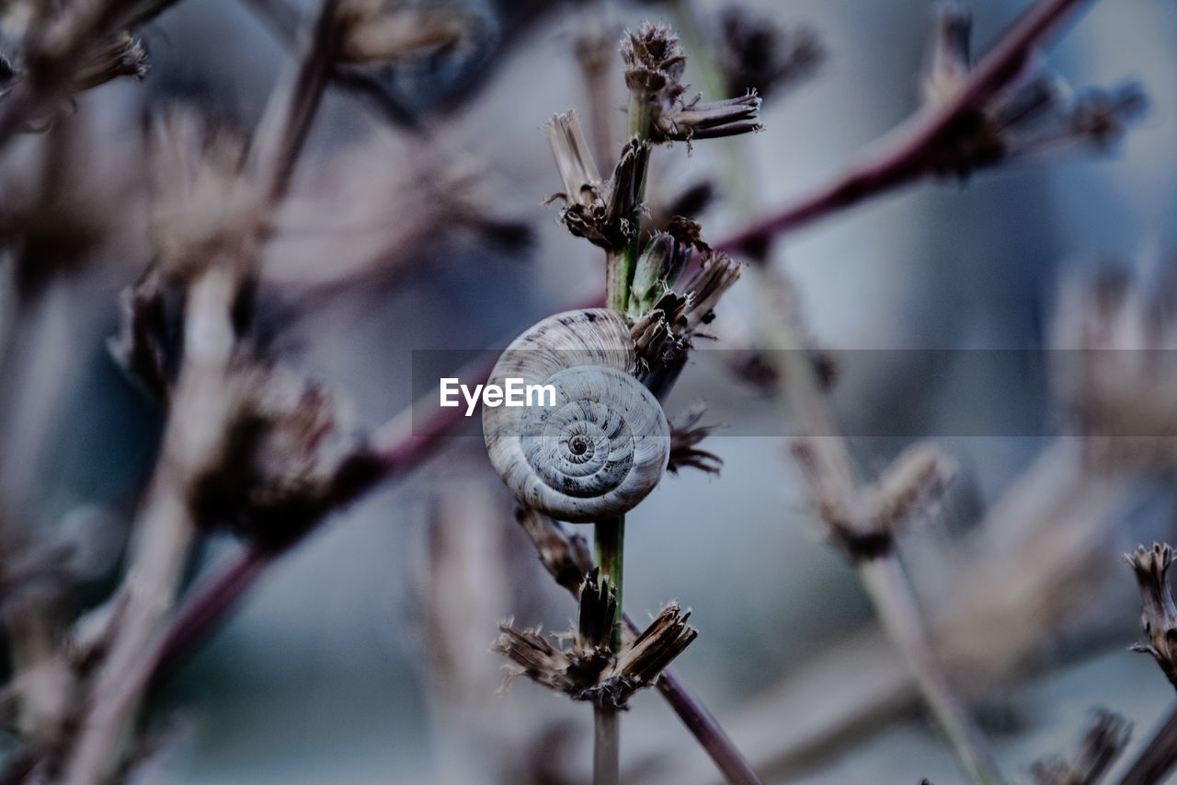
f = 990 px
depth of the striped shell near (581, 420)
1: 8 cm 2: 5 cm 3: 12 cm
1
